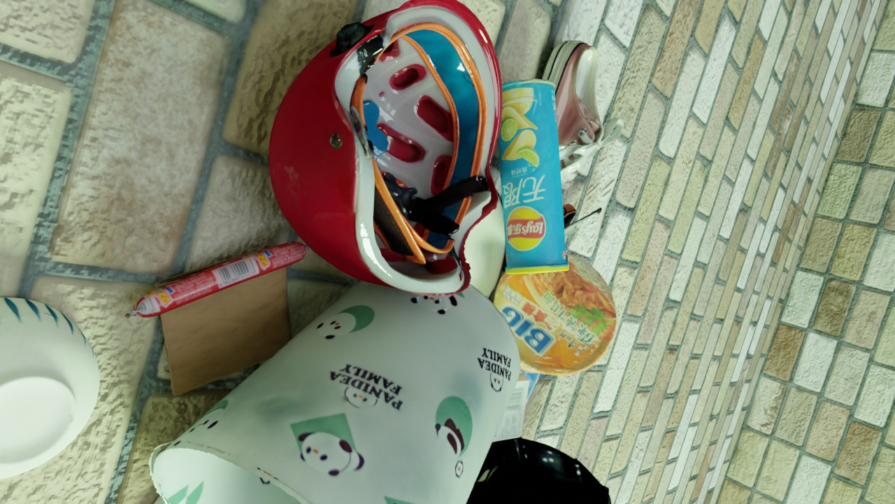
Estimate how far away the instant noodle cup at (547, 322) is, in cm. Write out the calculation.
Opposite edges: (544, 272), (574, 374)
Actual size ≈ 13.3 cm
Size in the image = √((574 − 544)² + (374 − 272)²) = 106 px
Focal length ≈ 640 px
Depth = focal length × actual size / size in the image = 640 × 13.3 / 106 = 80.3 cm
